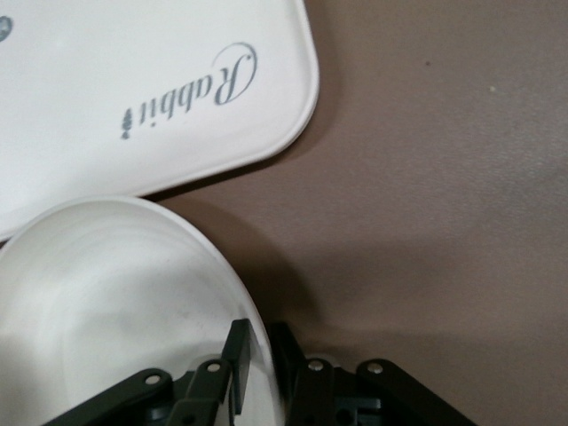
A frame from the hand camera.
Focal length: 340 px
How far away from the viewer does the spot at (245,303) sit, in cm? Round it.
Somewhere near 15 centimetres.

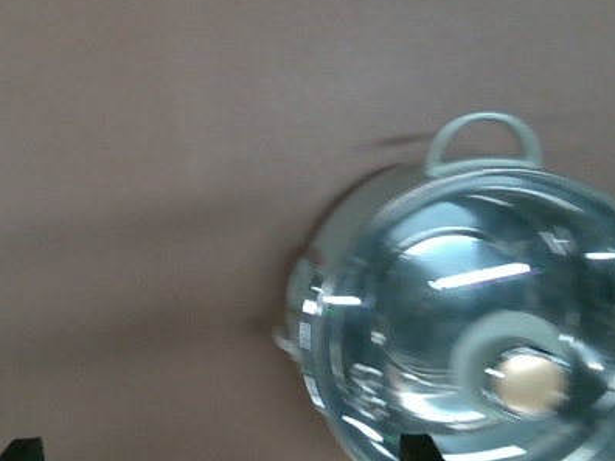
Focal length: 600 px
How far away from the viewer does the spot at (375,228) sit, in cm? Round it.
Somewhere near 42 centimetres.

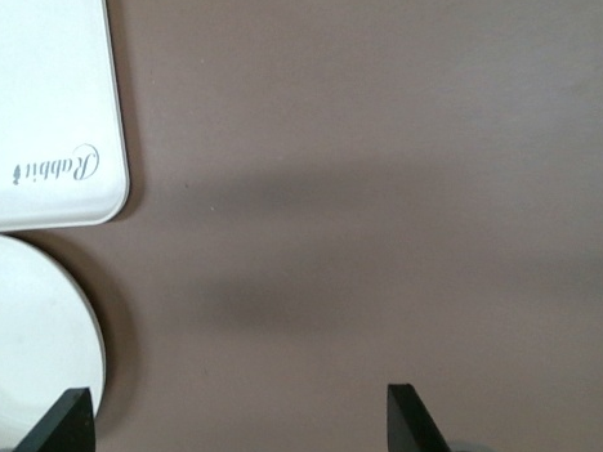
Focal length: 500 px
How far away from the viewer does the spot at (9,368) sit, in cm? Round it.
Somewhere near 43 centimetres.

